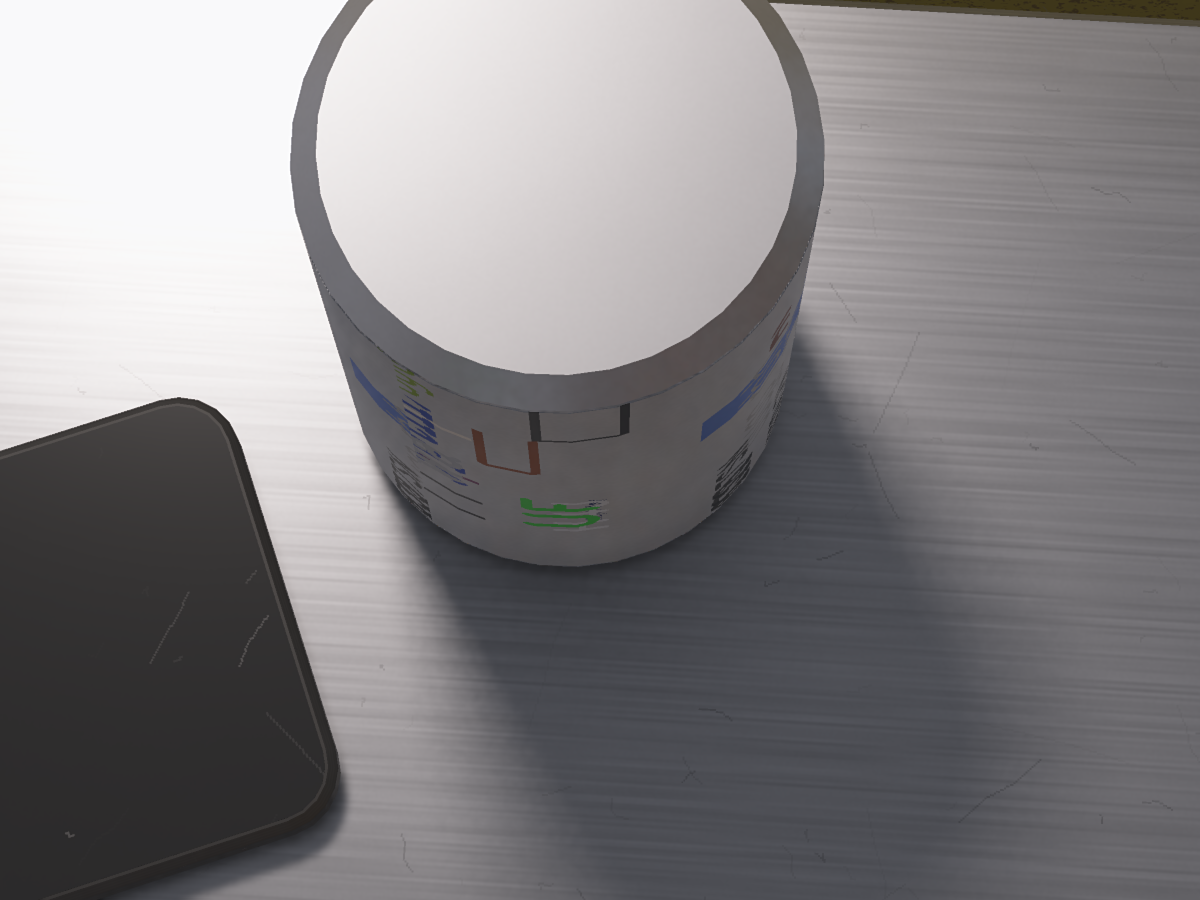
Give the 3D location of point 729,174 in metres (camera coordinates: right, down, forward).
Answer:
(0.018, -0.038, 0.441)

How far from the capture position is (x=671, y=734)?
1.750ft

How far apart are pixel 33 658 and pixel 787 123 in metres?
0.17

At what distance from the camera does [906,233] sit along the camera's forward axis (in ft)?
1.82

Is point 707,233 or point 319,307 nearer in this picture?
point 707,233

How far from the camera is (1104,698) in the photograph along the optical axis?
0.53 metres

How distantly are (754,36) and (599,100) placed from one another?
2.3cm

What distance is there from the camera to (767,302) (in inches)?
17.32

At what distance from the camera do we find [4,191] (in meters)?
0.56

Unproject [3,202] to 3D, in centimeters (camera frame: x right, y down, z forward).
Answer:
(-10.3, -4.3, 55.6)

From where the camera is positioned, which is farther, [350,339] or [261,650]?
[261,650]

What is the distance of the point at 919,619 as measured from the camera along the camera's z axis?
53.8 cm

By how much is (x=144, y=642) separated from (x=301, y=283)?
0.07 metres

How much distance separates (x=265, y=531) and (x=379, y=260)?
107mm

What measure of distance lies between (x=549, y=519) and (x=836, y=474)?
0.210ft

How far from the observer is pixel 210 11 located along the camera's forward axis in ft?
1.85

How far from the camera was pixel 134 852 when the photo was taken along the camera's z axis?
52.1 cm

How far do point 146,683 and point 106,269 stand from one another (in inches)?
2.93

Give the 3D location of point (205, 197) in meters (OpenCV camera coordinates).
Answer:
(-0.068, -0.043, 0.556)

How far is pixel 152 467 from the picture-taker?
53.6 centimetres
